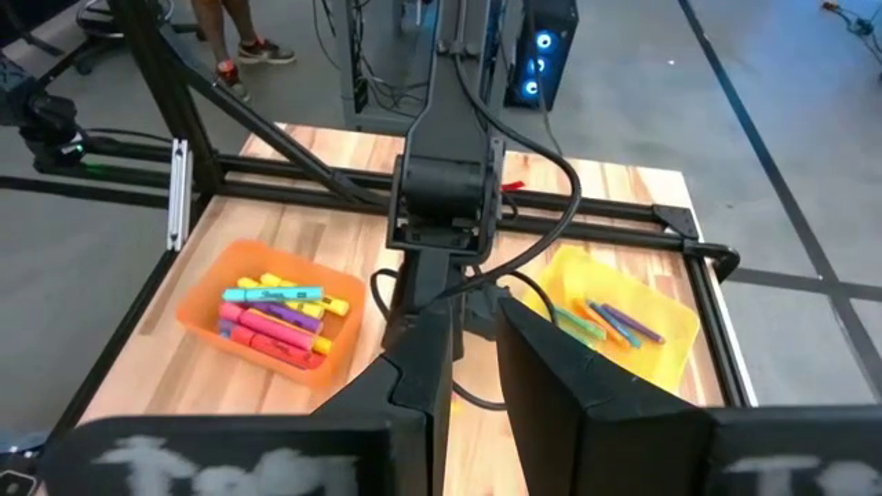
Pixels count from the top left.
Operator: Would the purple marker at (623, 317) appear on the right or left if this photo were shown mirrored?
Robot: Left.
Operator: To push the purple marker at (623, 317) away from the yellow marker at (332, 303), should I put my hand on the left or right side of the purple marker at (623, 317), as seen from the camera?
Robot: Left.
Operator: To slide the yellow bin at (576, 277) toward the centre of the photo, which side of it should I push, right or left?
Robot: Right.
